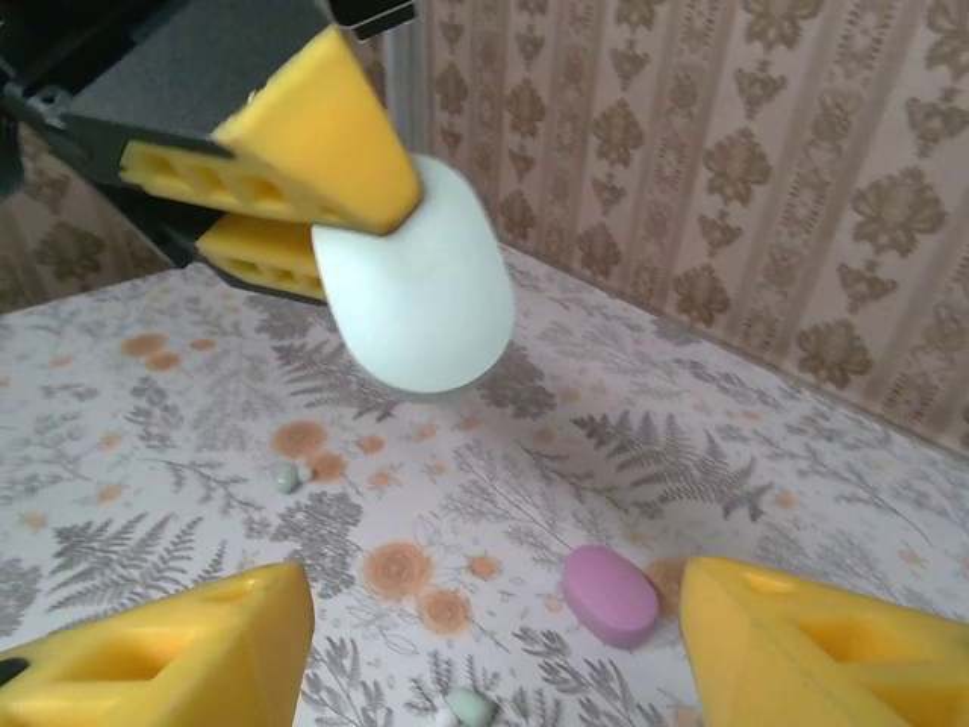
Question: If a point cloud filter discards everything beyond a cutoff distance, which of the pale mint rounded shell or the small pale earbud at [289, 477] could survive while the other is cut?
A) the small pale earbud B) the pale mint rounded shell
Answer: B

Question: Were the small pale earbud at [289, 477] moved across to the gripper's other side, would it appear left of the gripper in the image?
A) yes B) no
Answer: B

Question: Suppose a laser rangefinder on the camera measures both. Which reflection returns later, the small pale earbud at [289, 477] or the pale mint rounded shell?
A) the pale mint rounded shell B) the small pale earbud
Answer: B

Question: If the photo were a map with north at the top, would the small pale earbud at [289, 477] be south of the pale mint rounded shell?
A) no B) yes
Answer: B

